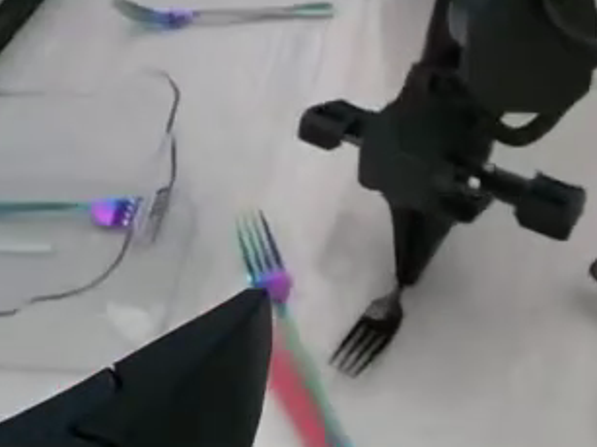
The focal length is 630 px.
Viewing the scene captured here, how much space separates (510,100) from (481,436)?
21.6cm

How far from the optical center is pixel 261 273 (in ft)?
1.522

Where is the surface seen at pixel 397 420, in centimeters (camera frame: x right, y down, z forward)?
(6.4, 12.5, 39.5)

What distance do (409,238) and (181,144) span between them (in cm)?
23.7

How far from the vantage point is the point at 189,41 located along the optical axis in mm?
645

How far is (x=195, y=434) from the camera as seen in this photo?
79 millimetres

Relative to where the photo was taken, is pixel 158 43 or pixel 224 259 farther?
pixel 158 43

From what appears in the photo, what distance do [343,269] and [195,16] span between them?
34.5cm

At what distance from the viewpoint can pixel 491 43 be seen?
275 millimetres

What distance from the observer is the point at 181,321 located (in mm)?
452

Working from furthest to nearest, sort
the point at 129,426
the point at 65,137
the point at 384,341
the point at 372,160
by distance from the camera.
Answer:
the point at 65,137 → the point at 384,341 → the point at 372,160 → the point at 129,426

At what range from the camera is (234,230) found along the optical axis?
0.502m

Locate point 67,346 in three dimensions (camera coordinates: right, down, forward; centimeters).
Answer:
(-15.0, 8.2, 44.5)

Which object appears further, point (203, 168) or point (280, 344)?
point (203, 168)

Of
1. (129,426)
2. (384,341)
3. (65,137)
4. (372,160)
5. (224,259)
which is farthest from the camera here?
(65,137)

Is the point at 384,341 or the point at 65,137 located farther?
the point at 65,137

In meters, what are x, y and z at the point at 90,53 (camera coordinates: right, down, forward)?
(-0.197, -0.165, 0.638)

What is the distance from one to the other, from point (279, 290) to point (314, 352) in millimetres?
51

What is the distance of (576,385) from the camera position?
1.311 feet

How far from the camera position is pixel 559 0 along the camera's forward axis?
0.261 m

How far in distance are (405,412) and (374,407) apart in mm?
20

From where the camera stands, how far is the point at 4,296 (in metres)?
0.475

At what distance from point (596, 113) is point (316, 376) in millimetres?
371
